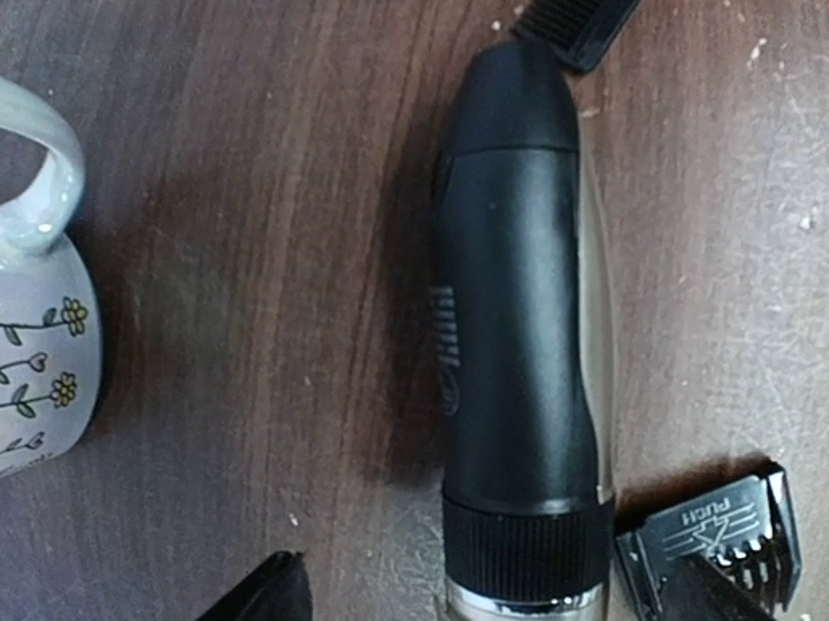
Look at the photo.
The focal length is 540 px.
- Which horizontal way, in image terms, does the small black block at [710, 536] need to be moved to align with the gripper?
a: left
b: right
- a
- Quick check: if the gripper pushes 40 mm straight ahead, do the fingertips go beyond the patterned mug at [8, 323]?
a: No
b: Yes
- b
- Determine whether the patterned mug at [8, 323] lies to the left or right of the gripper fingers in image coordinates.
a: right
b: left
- b
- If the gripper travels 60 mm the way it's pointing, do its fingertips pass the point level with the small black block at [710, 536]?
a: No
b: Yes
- b
